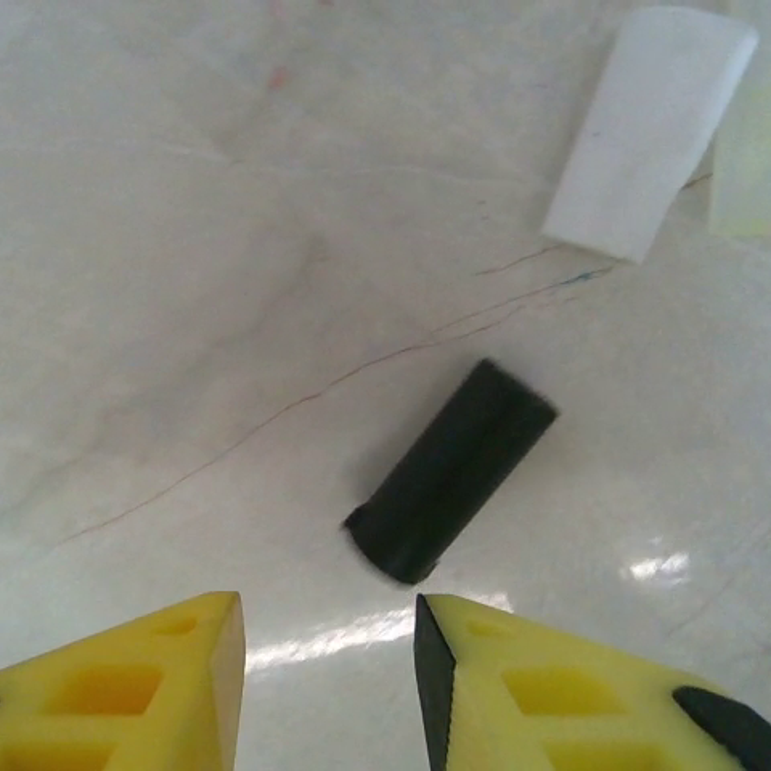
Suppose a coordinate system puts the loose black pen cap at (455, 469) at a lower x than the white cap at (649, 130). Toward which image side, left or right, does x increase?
right

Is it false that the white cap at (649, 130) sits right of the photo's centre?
no

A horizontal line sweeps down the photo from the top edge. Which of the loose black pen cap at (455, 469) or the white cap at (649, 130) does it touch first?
the white cap

